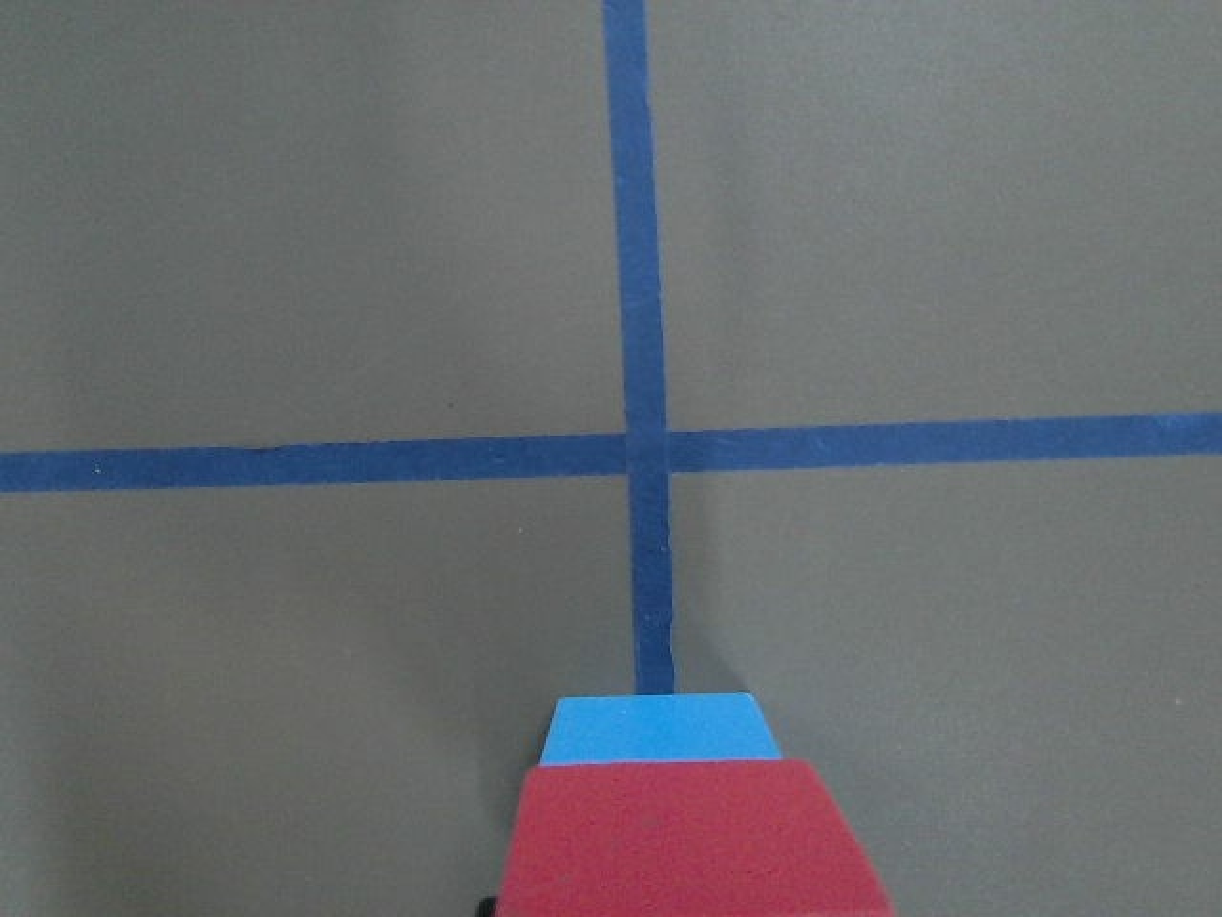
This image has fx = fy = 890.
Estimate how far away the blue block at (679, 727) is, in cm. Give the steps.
Real size ≈ 4.8 cm
Edges: (550, 731), (765, 726)
Size in pixels = √((765 − 550)² + (731 − 726)²) = 215 px
Distance = focal length × real size / size in pixels = 890 × 4.8 / 215 = 19.9 cm
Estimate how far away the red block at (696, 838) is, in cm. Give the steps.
Real size ≈ 5.1 cm
Edges: (514, 838), (854, 838)
Size in pixels = 854 − 514 = 340 px
Distance = focal length × real size / size in pixels = 890 × 5.1 / 340 = 13.3 cm
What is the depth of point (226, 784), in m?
0.225
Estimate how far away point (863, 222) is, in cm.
21.2
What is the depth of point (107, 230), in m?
0.219
